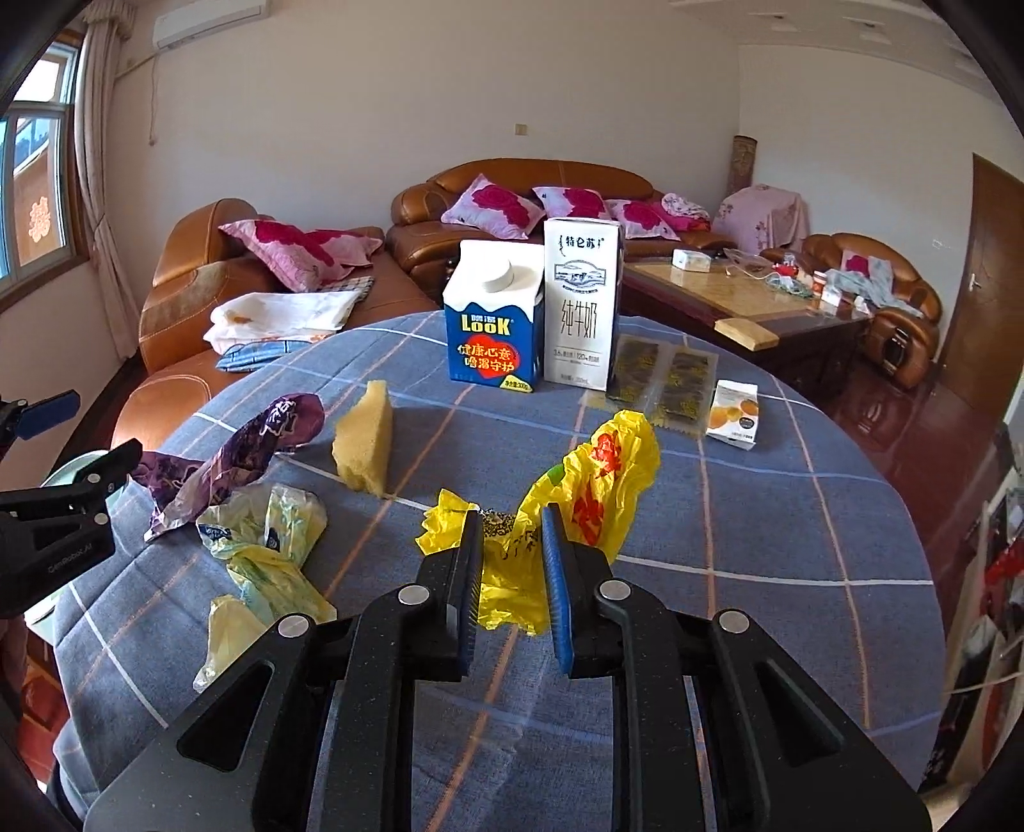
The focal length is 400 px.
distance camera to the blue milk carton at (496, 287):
26.5 cm
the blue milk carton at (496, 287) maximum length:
11.1 cm
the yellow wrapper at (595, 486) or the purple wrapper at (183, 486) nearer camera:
the yellow wrapper
